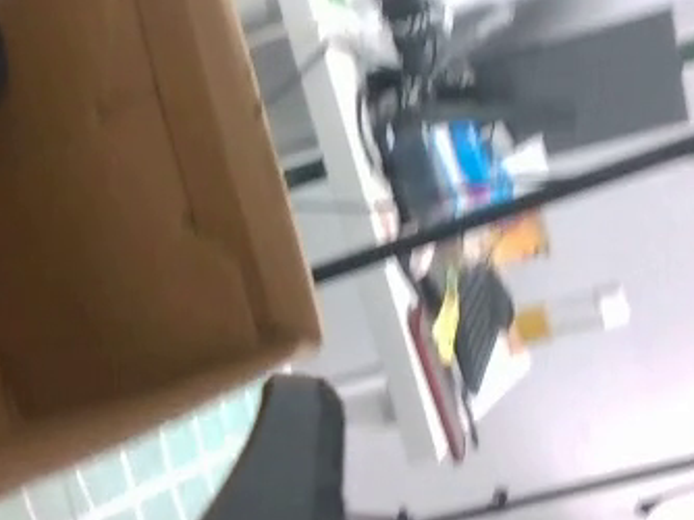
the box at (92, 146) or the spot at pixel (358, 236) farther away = The spot at pixel (358, 236)
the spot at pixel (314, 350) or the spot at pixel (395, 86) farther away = The spot at pixel (395, 86)
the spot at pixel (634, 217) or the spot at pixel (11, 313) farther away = The spot at pixel (634, 217)
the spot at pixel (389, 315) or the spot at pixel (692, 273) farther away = The spot at pixel (692, 273)
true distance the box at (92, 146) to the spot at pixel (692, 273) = 2.043 m
